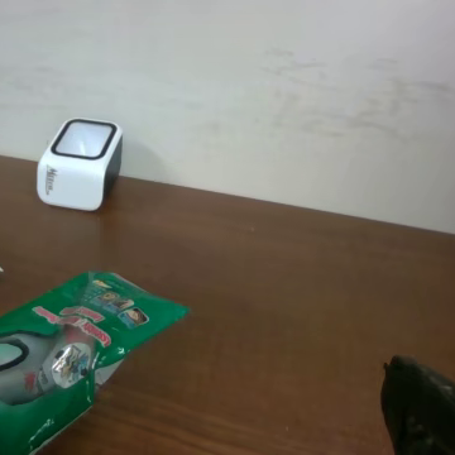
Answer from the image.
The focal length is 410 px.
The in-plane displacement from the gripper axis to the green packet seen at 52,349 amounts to 8.5 centimeters to the left and 12.9 centimeters down.
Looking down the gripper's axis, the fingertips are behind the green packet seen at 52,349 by 15.5 centimeters.
